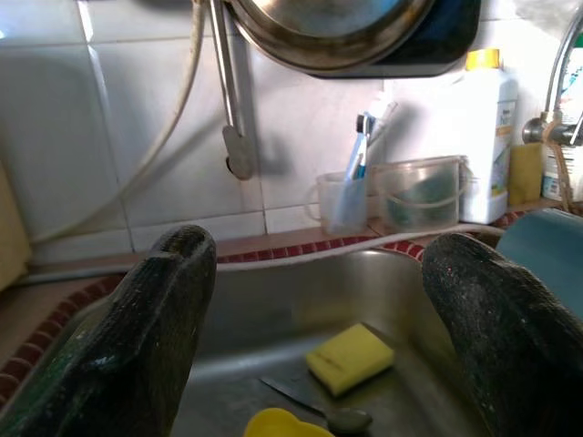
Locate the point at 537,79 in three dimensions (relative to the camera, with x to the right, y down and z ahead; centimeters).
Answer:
(37.2, -21.3, 55.8)

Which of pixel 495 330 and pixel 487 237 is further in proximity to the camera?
pixel 487 237

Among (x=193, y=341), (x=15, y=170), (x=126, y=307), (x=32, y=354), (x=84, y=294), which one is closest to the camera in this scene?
(x=126, y=307)

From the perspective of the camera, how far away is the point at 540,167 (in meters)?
0.565

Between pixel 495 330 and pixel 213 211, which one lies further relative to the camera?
pixel 213 211

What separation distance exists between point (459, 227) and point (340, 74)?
10.01 inches

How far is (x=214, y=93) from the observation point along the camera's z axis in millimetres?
471

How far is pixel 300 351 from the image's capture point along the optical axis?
0.487 meters

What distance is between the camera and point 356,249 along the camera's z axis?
0.471 metres

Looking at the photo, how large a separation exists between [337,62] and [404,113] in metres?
0.139

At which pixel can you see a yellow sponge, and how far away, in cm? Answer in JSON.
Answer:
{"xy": [351, 358], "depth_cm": 45.4}

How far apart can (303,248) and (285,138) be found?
0.154 metres

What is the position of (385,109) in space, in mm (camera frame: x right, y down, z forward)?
(110, -132, 444)

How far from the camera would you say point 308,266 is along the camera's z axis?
1.525ft

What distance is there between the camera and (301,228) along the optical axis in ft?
1.785

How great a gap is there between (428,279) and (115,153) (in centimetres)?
46.4

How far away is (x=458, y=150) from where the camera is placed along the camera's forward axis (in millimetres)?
491

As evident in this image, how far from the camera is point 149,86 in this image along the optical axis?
456 millimetres
